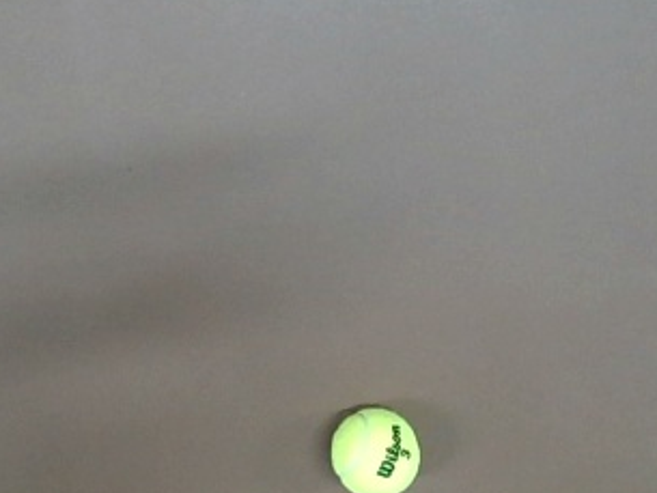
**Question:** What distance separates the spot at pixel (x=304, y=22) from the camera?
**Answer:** 23.3 in

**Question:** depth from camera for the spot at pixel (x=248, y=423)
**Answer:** 26.6 in

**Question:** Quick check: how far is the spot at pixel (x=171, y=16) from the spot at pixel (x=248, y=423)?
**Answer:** 12.8 in

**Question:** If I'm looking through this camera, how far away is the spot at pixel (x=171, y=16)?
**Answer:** 23.0 in

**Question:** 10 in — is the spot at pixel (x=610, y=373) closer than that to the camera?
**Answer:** nope

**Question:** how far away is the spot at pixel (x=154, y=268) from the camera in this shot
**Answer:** 25.0 in

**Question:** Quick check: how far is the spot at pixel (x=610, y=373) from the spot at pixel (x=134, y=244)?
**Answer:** 15.4 in

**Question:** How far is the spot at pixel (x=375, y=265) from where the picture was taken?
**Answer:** 25.4 in

